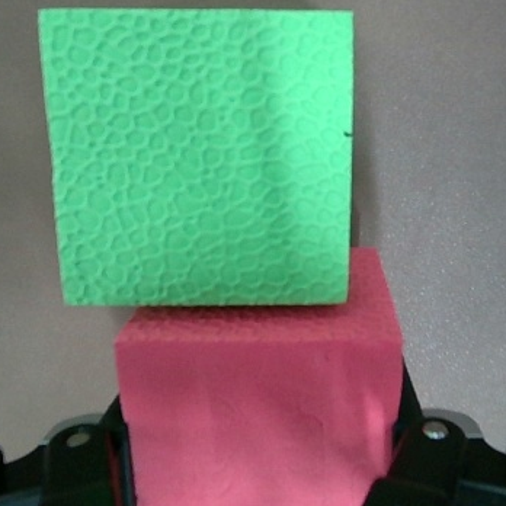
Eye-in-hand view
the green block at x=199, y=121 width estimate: 60 millimetres.
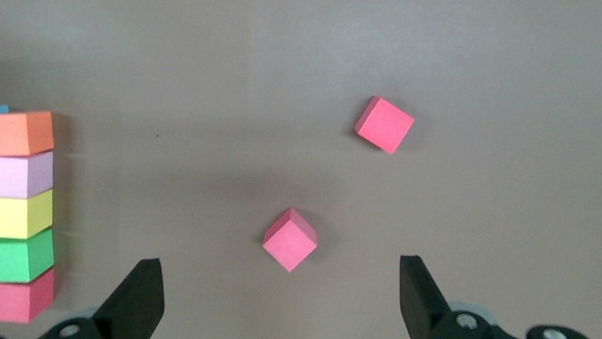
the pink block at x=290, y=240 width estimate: 71 millimetres.
